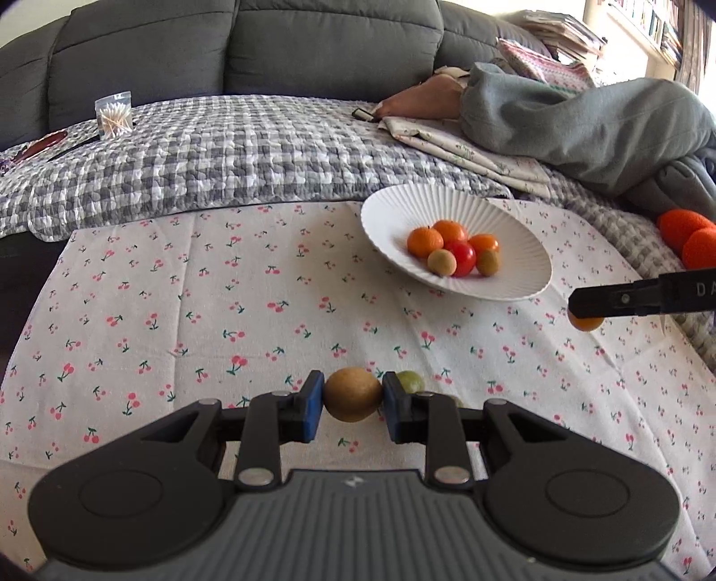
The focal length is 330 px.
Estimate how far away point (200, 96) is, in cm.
67.9
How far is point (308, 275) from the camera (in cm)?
31.2
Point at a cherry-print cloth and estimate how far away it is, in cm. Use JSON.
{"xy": [150, 317], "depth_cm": 25.0}
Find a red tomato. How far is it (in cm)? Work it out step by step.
Position in the image: (463, 253)
Edges: (456, 240), (467, 274)
Size in pixels = √((467 - 456)² + (274 - 240)²) = 36 px
True size ≈ 3.4 cm
Distance = focal length · true size / size in pixels = 330 · 3.4 / 36 = 31.2 cm
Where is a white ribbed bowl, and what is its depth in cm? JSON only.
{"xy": [394, 210], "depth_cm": 37.0}
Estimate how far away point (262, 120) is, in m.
0.488
